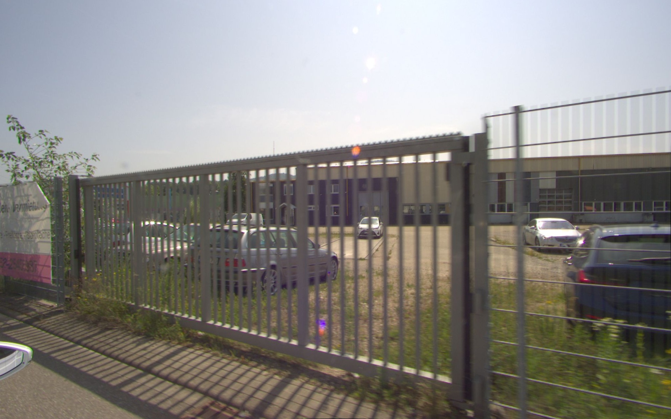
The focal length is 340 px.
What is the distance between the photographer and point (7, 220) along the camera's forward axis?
6.79 metres

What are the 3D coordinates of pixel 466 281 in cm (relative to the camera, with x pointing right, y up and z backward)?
(340, -165, -894)

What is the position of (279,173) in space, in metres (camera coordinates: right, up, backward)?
(-0.58, 0.42, -3.56)

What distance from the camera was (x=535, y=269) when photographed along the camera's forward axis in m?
11.5

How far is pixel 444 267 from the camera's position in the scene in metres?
12.1

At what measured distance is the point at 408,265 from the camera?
42.2 feet

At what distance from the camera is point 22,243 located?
6.50 m

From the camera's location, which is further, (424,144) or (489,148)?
(424,144)

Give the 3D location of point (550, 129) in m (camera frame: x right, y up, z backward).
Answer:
(1.26, 0.49, -2.01)

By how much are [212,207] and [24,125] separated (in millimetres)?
5053

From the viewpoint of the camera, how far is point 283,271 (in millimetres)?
7348

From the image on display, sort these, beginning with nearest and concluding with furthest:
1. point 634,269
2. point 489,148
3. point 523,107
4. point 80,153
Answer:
point 523,107, point 489,148, point 634,269, point 80,153

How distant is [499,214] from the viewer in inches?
86.0

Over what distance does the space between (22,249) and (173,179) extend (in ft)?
14.5

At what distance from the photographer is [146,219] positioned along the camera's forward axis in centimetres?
489

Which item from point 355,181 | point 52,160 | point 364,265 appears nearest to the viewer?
point 355,181

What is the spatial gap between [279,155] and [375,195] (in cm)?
115

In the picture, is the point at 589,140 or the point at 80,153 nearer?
the point at 589,140

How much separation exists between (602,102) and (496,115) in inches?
21.0

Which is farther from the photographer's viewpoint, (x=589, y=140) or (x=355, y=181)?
(x=355, y=181)

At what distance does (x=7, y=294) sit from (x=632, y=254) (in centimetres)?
934

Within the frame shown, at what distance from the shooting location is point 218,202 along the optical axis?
401 centimetres

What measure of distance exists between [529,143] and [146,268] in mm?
4900
